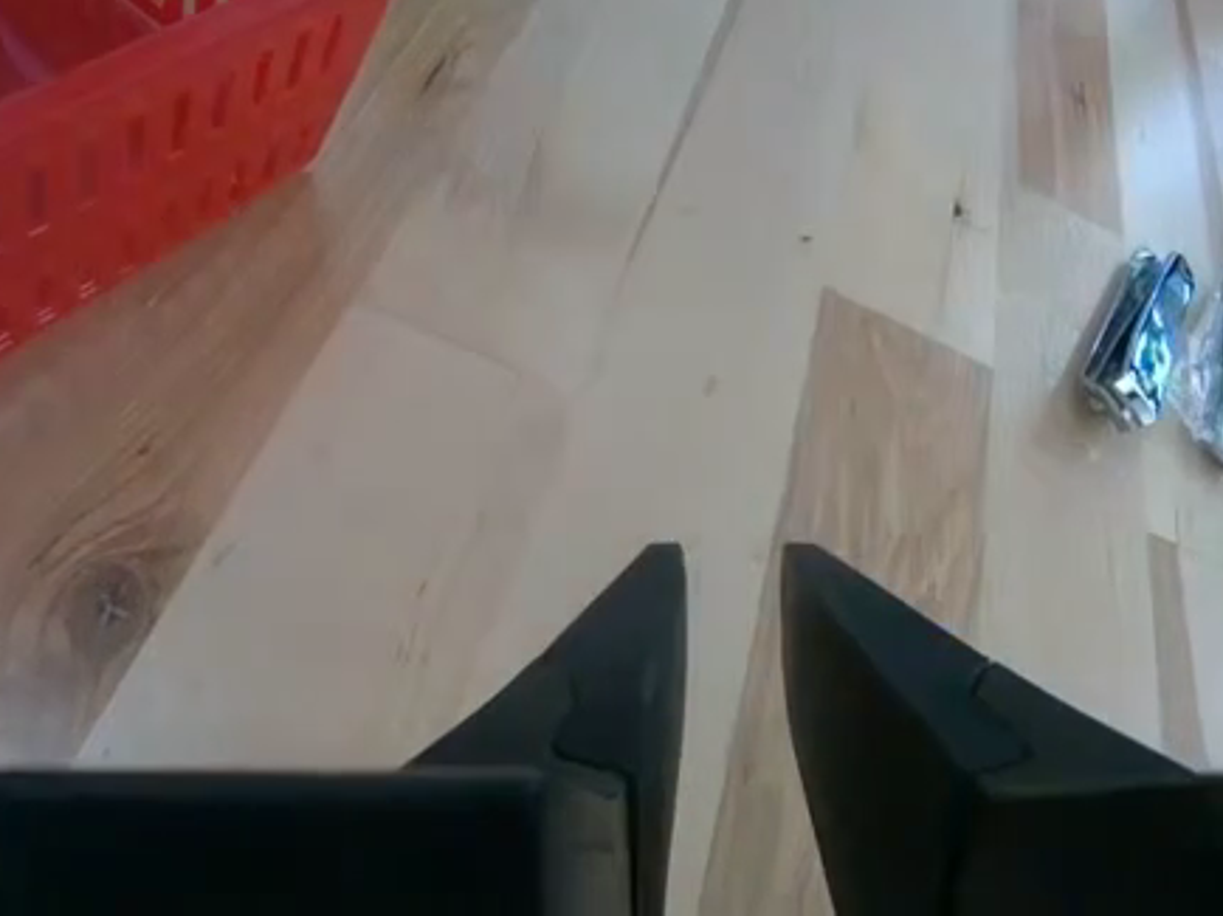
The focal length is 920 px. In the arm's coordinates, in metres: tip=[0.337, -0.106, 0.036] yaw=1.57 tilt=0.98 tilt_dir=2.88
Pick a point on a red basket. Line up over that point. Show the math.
Red basket: at (133, 100)
Spot straight below the gripper: (621, 688)
Error right in the picture ≈ -0.079 m
Error up in the picture ≈ 0.043 m
Picture right, in the arm's axes = (cos(yaw), sin(yaw)) = (cos(1.57), sin(1.57)) = (0.001, 1.000)
Picture up, in the arm's axes = (-sin(yaw), cos(yaw)) = (-1.000, 0.001)
Move = error right × picture right + error up × picture up = -0.079 × (0.001, 1.000) + 0.043 × (-1.000, 0.001) = (-0.043, -0.079) m
Goal = tip + move = (0.337, -0.106) + (-0.043, -0.079) = (0.294, -0.185) m
Distance to move = √((-0.043)² + (-0.079)²) = 0.090 m
Lined up before the move (within 0.02 m)? 0.090 ≥ 0.02, so no
